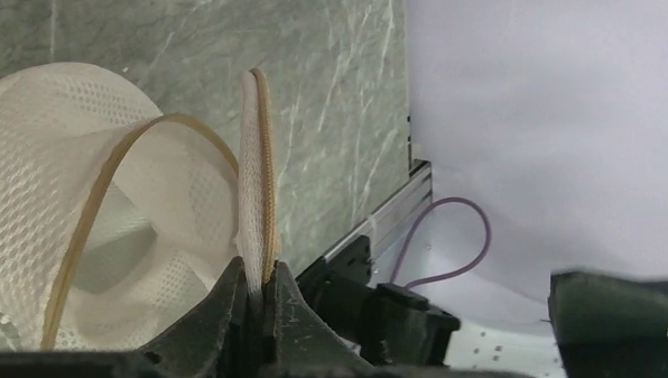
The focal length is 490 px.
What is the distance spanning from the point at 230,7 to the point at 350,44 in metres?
0.174

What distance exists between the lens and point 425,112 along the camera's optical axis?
0.704 meters

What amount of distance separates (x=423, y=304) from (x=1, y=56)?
1.301 ft

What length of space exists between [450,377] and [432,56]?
0.667 metres

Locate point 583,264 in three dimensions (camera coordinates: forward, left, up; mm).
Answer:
(667, -326, -100)

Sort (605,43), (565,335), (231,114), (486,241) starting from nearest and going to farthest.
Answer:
(565,335) < (231,114) < (605,43) < (486,241)

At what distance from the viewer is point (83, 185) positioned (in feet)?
0.593

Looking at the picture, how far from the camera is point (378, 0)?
0.548 metres

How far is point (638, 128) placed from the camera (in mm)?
567

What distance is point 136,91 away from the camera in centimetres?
29.7

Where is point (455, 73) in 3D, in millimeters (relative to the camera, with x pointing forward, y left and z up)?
(655, -156, 149)

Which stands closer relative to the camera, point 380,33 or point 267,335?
point 267,335

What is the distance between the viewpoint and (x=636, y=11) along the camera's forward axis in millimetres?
525

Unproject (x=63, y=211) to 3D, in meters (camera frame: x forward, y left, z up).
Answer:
(0.179, 0.106, -0.009)

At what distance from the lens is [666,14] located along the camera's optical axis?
20.18 inches

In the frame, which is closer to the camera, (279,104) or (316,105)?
(279,104)

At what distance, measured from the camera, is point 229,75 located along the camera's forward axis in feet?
1.261

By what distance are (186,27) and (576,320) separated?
11.86 inches

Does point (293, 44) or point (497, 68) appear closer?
point (293, 44)

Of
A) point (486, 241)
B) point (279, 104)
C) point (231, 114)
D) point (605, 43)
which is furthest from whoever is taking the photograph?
point (486, 241)

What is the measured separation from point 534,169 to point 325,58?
1.078 ft

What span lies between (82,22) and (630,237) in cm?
63.0

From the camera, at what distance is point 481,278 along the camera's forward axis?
77.3 centimetres
